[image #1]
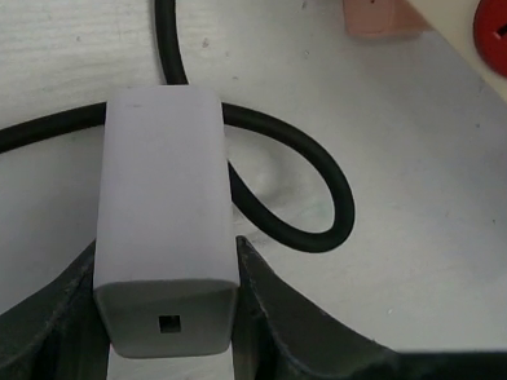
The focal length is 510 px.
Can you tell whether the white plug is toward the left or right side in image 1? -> left
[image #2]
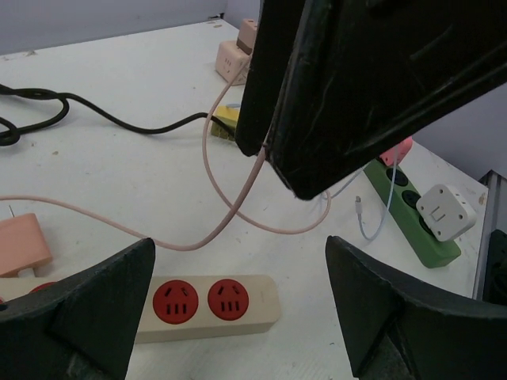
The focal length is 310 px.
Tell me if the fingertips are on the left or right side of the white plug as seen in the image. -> left
